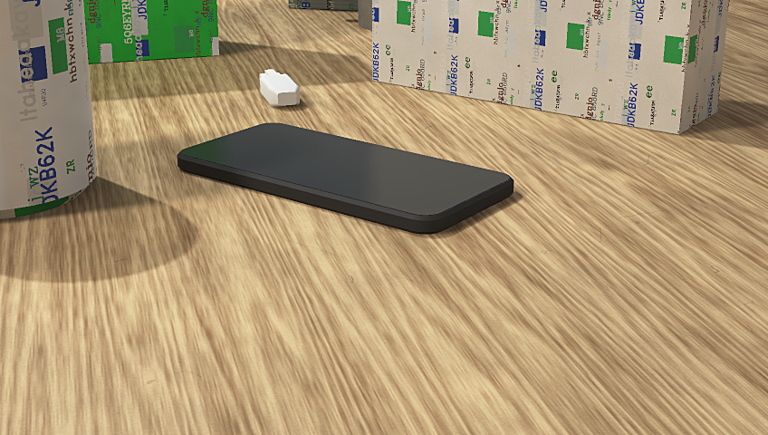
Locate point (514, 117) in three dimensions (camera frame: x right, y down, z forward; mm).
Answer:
(72, -55, 662)

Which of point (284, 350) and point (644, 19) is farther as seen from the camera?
point (644, 19)

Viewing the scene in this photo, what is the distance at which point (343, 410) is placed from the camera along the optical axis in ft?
1.17

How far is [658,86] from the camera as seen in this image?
24.76 inches

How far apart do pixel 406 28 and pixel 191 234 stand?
0.869ft

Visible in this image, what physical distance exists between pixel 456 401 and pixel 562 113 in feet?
1.09

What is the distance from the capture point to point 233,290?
17.29 inches

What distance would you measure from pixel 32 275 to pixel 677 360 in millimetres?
236

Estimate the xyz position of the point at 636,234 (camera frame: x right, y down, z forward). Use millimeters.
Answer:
(104, 7, 496)

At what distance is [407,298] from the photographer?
1.422 ft

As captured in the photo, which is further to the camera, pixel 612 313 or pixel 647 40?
pixel 647 40

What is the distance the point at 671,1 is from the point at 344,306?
283 mm

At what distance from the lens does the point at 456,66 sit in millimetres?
698

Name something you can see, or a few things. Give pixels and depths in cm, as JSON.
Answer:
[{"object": "plug", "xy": [279, 89], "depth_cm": 67.3}]

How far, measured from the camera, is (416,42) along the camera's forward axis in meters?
0.71

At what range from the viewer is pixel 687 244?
1.593 feet

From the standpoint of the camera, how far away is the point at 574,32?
648mm

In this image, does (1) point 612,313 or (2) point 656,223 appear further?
(2) point 656,223
